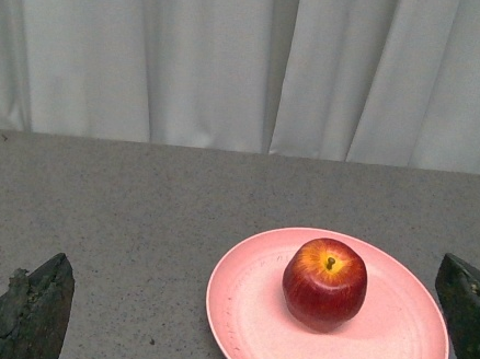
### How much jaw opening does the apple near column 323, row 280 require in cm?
Around 7.5 cm across.

